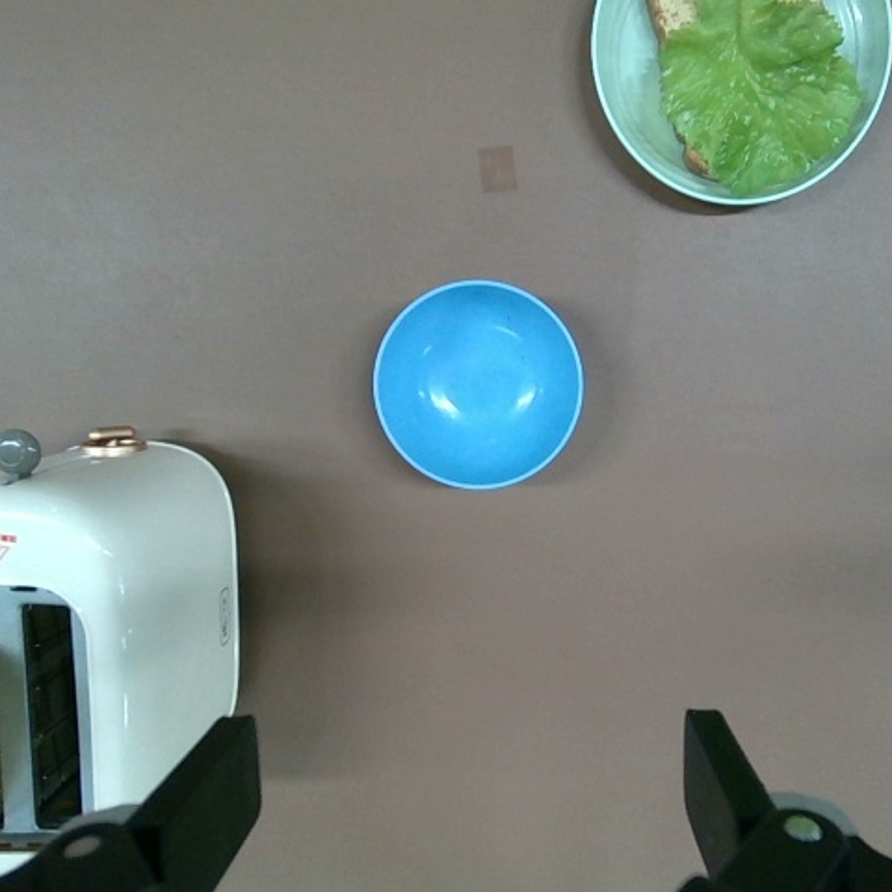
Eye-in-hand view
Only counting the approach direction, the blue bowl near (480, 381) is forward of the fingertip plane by 34.6 centimeters.
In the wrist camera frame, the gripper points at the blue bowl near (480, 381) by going up.
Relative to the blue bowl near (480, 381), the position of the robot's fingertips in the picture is lower.
